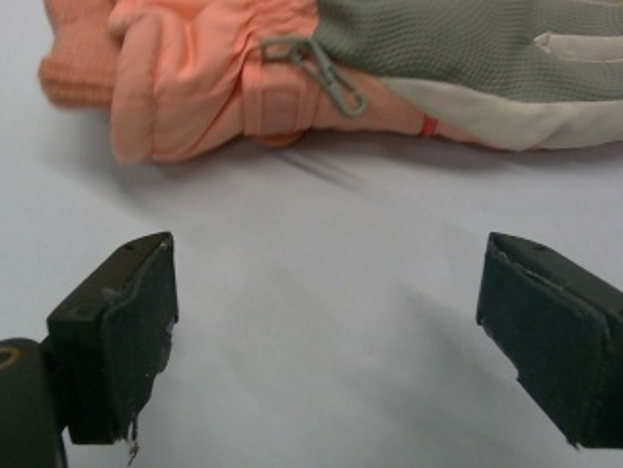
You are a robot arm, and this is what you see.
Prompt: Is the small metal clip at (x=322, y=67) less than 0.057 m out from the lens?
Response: Nope.

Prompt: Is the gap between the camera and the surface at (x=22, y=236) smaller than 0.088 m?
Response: Nope.

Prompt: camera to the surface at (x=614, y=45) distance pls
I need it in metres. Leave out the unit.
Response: 0.157

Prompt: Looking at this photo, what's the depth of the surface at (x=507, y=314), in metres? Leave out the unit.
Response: 0.088

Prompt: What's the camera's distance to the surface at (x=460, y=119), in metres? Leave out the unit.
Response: 0.148

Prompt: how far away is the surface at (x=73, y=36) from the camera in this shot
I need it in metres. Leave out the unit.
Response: 0.136

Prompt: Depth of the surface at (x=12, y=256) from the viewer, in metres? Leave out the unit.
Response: 0.134

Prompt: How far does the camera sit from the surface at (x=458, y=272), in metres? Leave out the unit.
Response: 0.139

